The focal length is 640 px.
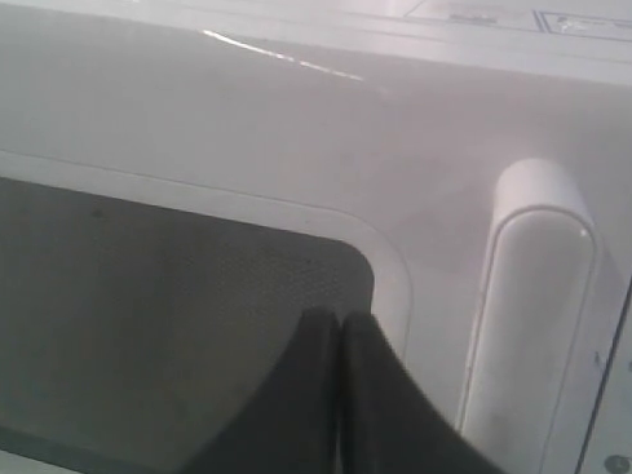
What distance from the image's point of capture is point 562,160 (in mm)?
142

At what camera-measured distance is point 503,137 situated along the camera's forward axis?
143mm

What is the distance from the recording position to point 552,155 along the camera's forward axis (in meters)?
0.14

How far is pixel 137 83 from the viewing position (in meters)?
0.16

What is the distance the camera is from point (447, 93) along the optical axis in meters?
0.14

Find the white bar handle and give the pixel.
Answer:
[534, 306]

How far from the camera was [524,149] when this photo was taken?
0.468 ft
